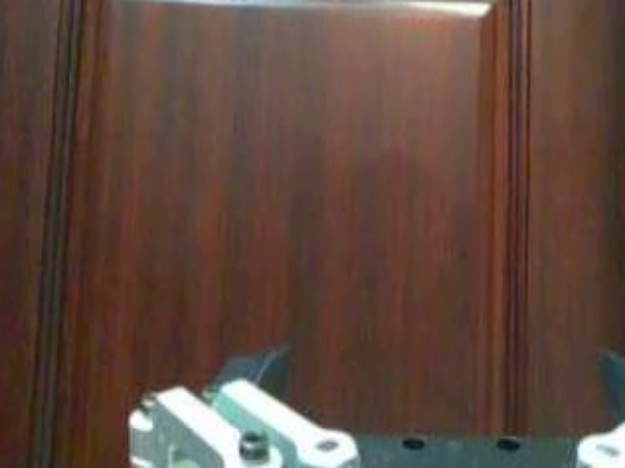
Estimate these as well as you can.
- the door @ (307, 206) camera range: 613 millimeters
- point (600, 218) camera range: 577 millimeters
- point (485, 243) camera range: 592 millimeters
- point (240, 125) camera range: 621 millimeters
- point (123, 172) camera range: 633 millimeters
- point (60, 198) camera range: 634 millimeters
